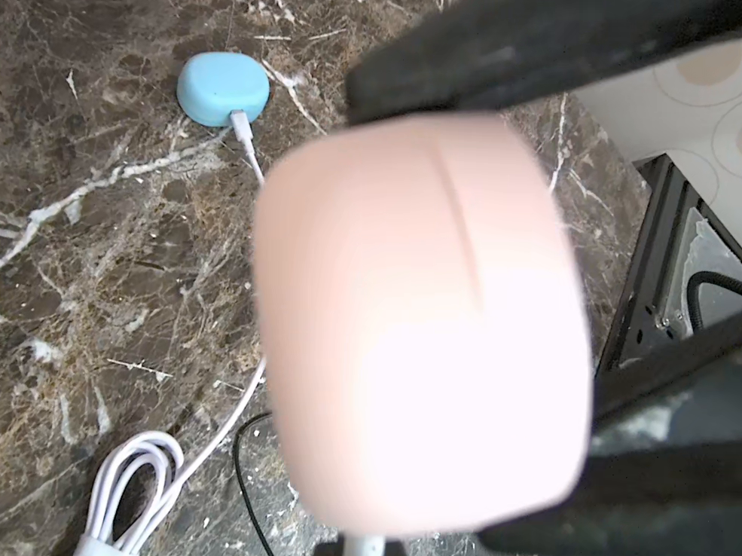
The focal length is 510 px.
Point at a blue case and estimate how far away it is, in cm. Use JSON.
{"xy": [221, 90], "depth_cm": 32.3}
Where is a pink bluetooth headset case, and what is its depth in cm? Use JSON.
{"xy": [421, 329], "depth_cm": 4.0}
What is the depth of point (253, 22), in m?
0.383
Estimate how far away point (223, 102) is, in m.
0.324
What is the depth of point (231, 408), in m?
0.300
